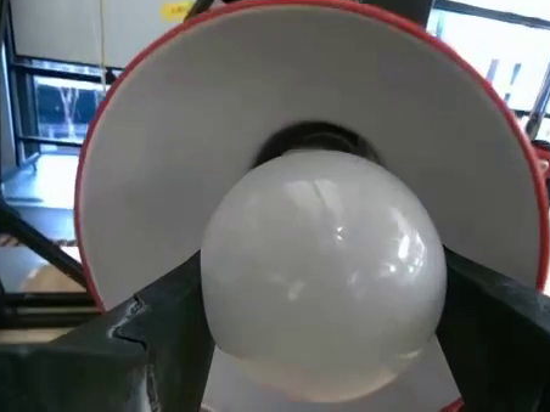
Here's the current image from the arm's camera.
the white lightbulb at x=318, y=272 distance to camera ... 7.8 centimeters.
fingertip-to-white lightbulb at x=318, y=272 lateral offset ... Left by 0.5 centimeters.
